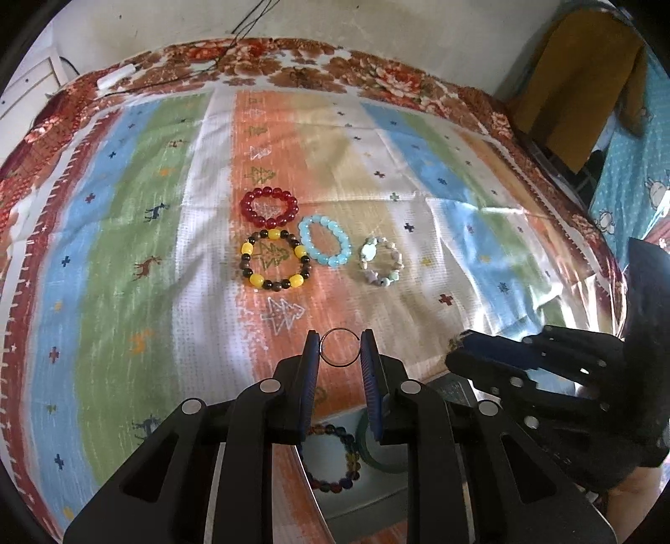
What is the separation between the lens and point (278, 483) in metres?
0.152

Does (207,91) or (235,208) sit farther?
(207,91)

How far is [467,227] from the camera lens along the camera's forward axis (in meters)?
0.397

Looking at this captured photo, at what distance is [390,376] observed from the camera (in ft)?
0.281

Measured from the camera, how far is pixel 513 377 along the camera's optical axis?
0.107 meters

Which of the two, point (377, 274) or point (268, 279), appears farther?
point (377, 274)

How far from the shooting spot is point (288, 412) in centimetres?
7.1

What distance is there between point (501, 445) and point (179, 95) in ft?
2.395

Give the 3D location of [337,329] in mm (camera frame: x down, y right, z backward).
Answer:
(51, -2, -246)

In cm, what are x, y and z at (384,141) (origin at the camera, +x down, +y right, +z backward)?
(-27.5, 9.1, -46.8)

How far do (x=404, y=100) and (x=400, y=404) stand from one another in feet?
2.977

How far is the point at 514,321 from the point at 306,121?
1.665ft

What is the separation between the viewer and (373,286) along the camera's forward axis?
11.23 inches

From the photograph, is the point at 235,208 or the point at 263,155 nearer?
the point at 235,208

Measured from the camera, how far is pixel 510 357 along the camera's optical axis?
0.425 feet

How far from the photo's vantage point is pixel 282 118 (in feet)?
1.394

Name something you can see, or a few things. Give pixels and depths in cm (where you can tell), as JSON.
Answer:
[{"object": "thin metal ring", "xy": [340, 347]}, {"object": "light blue bracelet", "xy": [325, 241]}, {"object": "multicoloured bracelet", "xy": [335, 458]}, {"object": "striped cloth", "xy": [126, 260], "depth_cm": 21.0}, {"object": "red bracelet", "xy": [269, 207]}, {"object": "green bangle", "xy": [379, 450]}]

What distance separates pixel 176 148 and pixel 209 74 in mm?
412
